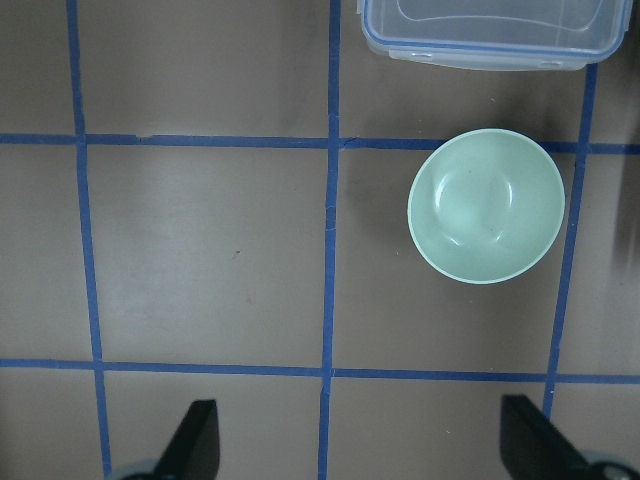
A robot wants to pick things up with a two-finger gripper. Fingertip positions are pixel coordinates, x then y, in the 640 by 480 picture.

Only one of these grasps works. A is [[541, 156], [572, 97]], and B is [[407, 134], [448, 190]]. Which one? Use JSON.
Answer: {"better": "B", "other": "finger_hits_object"}

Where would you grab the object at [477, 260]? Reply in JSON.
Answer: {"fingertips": [[487, 182], [515, 124]]}

